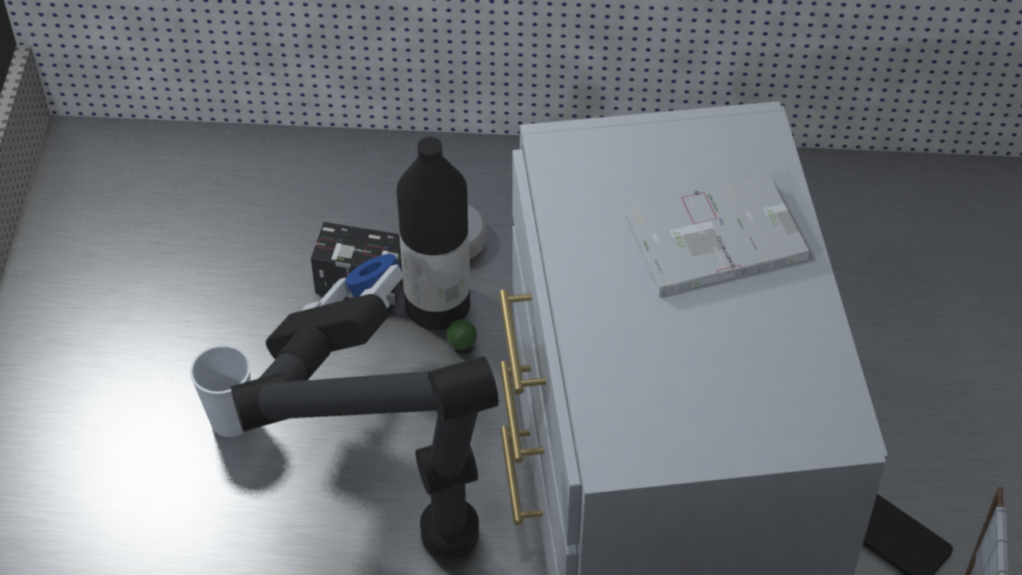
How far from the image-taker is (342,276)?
2472mm

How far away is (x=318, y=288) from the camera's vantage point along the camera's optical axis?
8.214ft

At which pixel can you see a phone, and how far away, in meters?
(905, 541), 2.264 meters

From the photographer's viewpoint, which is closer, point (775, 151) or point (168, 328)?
point (775, 151)

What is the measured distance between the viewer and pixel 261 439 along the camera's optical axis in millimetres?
2366

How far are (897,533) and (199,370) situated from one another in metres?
0.881

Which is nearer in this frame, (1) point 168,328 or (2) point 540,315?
(2) point 540,315

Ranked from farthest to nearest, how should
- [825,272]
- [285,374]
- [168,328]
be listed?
[168,328] → [285,374] → [825,272]

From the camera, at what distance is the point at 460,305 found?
2.454 meters

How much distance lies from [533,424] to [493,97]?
60.1 cm

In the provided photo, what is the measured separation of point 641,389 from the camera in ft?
6.248

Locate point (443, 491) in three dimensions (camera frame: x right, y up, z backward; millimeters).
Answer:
(-78, -236, -2162)

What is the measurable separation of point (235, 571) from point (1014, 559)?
94.0cm

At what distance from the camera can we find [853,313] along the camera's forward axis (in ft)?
8.174

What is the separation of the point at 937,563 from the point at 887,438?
0.620 ft

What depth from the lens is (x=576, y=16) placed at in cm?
250.6

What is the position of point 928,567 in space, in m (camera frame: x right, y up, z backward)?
(0.502, -0.336, -2.241)

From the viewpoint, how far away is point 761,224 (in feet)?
6.633
